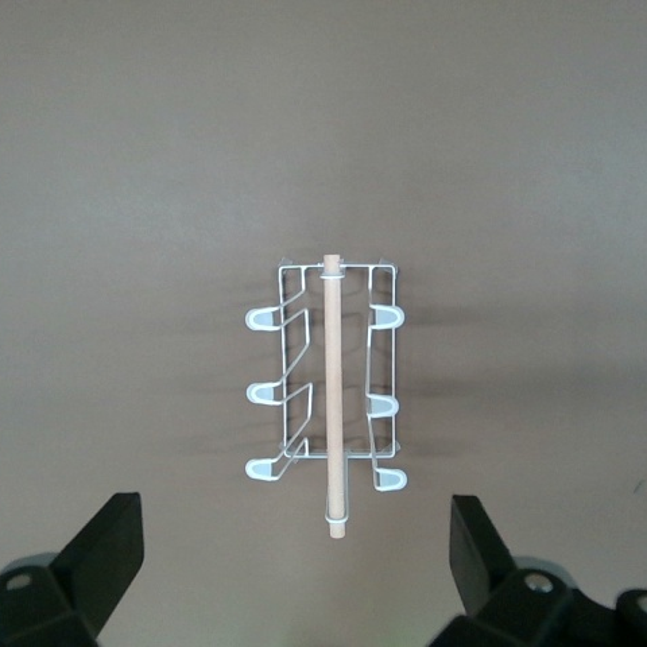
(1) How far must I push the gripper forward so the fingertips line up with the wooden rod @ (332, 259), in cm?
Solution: 27.2
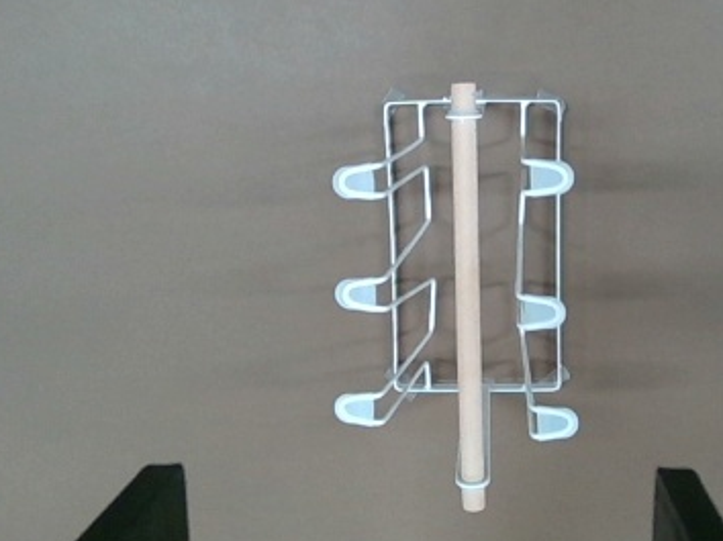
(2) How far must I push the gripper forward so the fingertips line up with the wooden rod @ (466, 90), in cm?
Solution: 27.1
